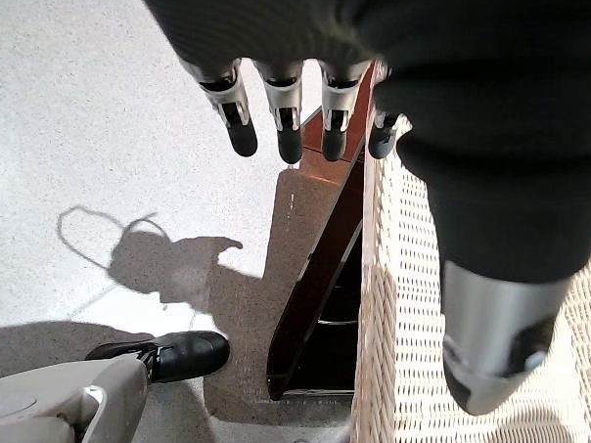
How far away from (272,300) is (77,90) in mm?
527

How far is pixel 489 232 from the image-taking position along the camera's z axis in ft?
0.203

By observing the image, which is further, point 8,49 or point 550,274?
point 8,49

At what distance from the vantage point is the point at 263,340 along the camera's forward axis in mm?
569

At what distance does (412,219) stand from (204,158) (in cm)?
45.2

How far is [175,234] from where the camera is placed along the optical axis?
0.564 m

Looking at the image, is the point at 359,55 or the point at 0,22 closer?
the point at 359,55

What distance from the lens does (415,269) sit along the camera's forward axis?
0.952ft

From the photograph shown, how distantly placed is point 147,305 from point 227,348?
0.157m

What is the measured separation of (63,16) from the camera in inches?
23.68

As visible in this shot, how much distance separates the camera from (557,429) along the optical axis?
0.960ft

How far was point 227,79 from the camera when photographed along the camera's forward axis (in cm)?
11.0

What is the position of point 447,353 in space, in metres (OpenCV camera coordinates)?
(0.044, 0.039, 0.088)

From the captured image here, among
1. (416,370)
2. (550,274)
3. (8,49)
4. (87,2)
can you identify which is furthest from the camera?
(87,2)

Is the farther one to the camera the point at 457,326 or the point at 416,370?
the point at 416,370

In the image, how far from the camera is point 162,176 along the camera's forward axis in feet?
1.915

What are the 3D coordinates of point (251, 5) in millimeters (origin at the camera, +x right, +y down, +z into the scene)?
(-9, -43, 64)

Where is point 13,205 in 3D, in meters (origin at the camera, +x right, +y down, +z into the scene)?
(-0.450, -0.024, 0.491)

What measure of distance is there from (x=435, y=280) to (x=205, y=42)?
0.290 metres

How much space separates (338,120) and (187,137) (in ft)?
1.718

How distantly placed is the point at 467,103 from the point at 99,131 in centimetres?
65.6

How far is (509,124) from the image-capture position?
5.1cm

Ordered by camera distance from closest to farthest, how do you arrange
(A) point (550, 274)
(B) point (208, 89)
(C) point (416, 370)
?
(A) point (550, 274) → (B) point (208, 89) → (C) point (416, 370)
